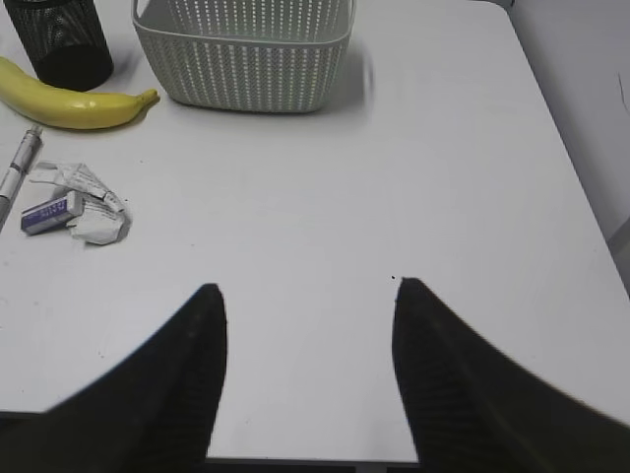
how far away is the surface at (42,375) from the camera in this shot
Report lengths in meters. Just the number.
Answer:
0.324
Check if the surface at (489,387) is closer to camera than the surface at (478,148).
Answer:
yes
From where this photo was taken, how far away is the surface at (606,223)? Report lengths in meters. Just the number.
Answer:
0.440
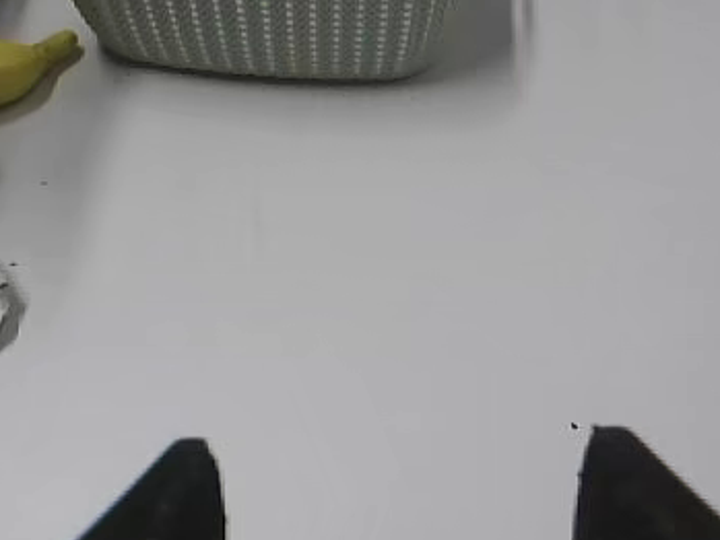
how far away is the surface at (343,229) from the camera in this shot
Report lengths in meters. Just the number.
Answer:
0.438
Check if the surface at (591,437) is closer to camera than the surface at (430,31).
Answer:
yes
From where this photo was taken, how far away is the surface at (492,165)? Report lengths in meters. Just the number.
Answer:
0.464
